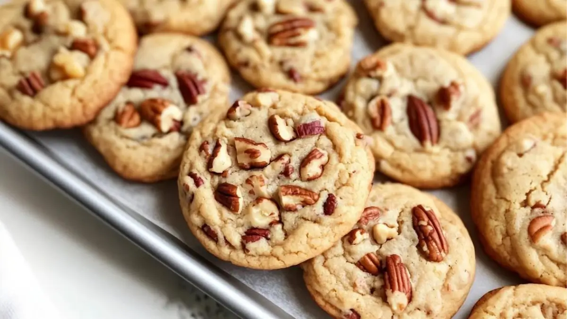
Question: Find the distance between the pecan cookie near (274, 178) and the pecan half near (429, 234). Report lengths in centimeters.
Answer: 6.2 cm

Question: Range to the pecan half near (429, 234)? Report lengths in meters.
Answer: 0.290 m

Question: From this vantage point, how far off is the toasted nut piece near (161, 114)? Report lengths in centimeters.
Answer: 31.7 cm

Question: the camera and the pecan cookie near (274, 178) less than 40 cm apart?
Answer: yes

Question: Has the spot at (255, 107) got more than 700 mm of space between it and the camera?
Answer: no

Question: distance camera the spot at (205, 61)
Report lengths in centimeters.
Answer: 33.6 cm

